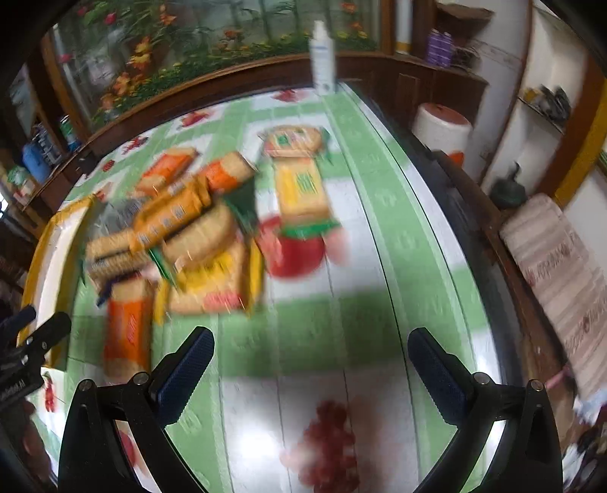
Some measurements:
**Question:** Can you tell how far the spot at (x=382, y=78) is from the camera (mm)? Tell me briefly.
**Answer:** The distance between the lens and the spot at (x=382, y=78) is 874 millimetres.

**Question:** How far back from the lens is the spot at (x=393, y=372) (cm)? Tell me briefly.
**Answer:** From the lens, the spot at (x=393, y=372) is about 13.9 centimetres away.

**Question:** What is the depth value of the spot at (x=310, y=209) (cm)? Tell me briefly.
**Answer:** From where the picture was taken, the spot at (x=310, y=209) is about 19.4 centimetres away.

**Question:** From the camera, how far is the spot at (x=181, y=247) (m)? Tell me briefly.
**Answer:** The spot at (x=181, y=247) appears at a camera distance of 0.163 metres.

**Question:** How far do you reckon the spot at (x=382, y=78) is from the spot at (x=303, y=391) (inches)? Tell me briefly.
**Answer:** Between the spot at (x=382, y=78) and the spot at (x=303, y=391), the distance is 51.5 inches.

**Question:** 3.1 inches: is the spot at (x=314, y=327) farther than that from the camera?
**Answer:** yes

